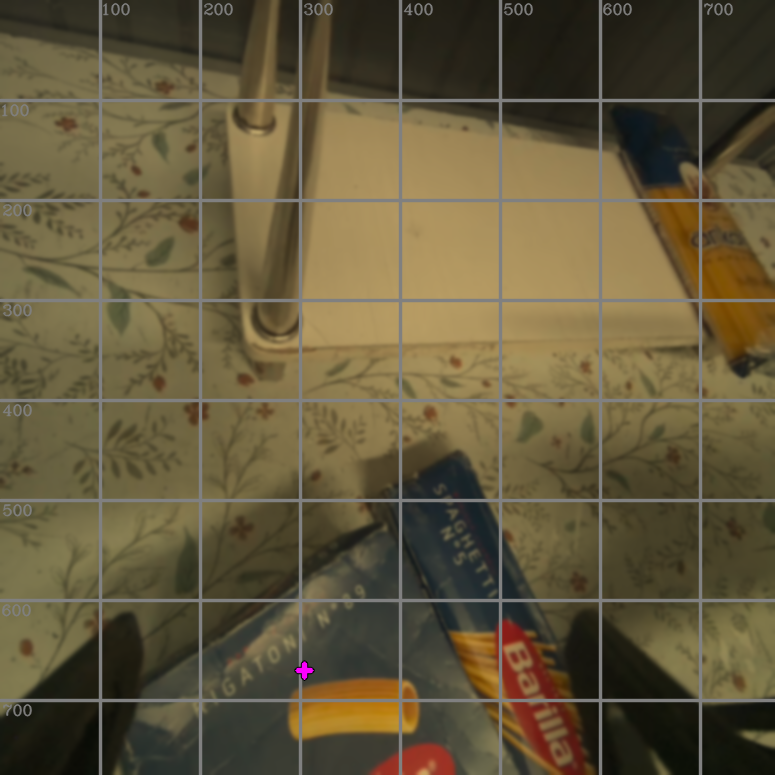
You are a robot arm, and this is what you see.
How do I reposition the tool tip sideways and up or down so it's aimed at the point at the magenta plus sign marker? 2.1cm left; 10.9cm down.
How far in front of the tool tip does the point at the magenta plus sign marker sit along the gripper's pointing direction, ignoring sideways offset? ~6.2cm.
